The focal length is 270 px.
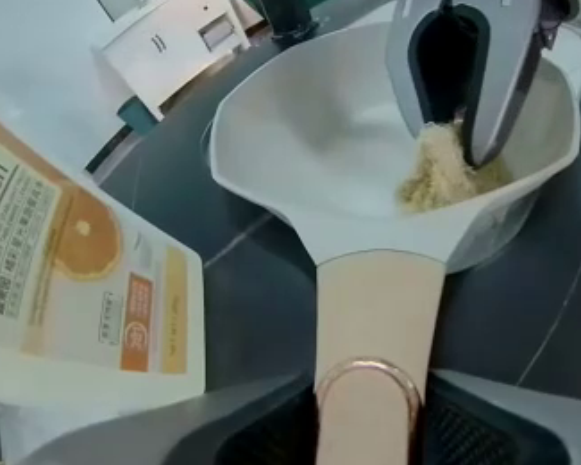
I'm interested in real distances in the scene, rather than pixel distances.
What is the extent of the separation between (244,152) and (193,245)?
0.277ft

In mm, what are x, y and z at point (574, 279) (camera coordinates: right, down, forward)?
(158, 27, 99)

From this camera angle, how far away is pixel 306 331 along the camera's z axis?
0.481 feet

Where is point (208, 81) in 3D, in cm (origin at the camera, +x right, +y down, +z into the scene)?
(-12.1, -20.7, 35.5)

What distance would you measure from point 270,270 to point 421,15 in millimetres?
189

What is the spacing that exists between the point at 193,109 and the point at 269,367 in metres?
0.310

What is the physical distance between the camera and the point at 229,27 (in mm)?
1977

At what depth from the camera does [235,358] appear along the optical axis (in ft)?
0.514

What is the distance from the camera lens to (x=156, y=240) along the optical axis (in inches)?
6.23

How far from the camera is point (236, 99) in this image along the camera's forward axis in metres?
0.260

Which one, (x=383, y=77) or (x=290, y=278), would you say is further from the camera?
(x=383, y=77)

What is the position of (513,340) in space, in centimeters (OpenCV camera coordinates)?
(11.3, 5.8, 10.4)

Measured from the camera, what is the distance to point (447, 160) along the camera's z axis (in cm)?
12.9

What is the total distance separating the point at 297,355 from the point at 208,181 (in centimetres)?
17.0

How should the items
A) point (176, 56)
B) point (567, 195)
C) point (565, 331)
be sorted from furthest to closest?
1. point (176, 56)
2. point (567, 195)
3. point (565, 331)

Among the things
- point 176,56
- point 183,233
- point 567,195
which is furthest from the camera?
point 176,56

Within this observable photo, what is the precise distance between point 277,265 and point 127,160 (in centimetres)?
28.1

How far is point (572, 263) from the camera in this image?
0.337 ft

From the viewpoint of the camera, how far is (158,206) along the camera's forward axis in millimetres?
258

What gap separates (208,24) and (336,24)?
7.135ft

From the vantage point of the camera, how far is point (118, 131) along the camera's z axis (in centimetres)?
231.4

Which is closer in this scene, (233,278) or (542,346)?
(542,346)

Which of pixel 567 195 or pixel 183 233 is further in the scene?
pixel 183 233
